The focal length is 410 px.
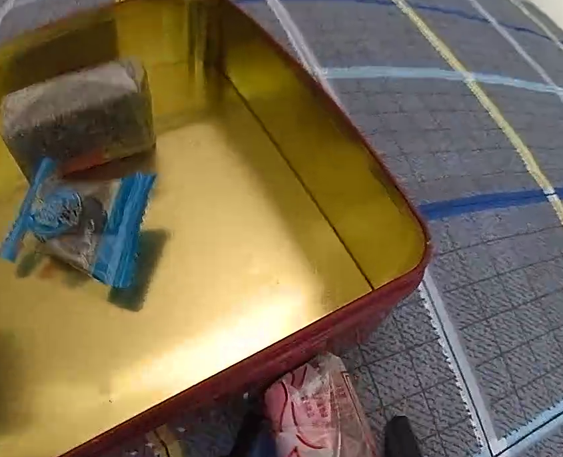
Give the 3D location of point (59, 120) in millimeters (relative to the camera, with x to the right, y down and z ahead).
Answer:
(-86, -46, 141)

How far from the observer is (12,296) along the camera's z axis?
0.446ft

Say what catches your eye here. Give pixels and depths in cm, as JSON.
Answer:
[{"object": "gold tin", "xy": [375, 296], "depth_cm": 9.7}, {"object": "pink snack packet", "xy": [328, 455], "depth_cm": 8.9}]

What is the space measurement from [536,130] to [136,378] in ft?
0.895

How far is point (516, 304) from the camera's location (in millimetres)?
157

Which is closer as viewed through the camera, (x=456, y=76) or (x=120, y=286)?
(x=120, y=286)

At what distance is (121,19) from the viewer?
0.559 ft

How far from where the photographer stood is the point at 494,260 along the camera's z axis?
0.168 metres

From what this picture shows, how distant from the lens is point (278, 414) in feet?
0.322

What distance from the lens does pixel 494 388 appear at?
0.135m

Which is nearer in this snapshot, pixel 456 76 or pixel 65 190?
pixel 65 190

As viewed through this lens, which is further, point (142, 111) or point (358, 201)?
point (142, 111)

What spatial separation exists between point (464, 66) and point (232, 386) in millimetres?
273

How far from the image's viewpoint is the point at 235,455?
0.284 ft

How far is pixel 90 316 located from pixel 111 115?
0.078 meters

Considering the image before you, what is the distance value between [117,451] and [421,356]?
0.109 meters

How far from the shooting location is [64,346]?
0.128 meters

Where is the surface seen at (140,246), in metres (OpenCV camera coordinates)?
(-0.054, 0.005, 0.153)
